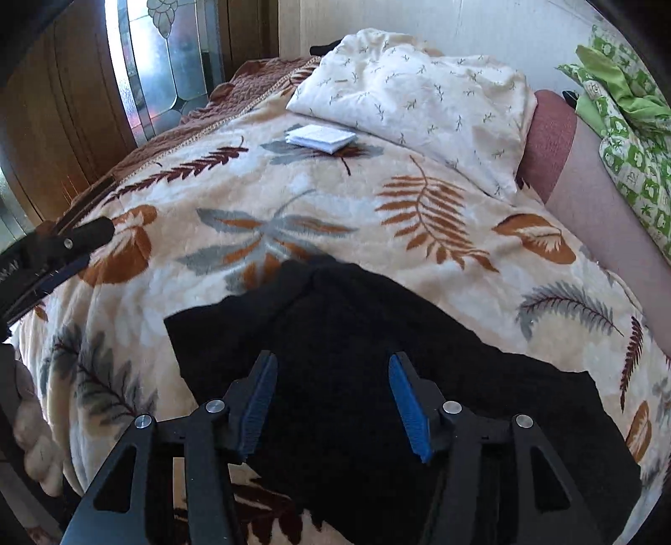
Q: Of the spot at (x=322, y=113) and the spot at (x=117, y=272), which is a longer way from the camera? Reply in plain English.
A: The spot at (x=322, y=113), I'd say.
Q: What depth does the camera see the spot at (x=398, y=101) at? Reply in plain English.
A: It's roughly 11.3 in from the lens.
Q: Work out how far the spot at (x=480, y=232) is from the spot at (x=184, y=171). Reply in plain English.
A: ~15.0 in
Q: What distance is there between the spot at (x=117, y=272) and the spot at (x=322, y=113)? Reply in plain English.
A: Around 14.0 in.
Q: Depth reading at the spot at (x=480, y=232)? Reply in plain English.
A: 9.9 in or so.
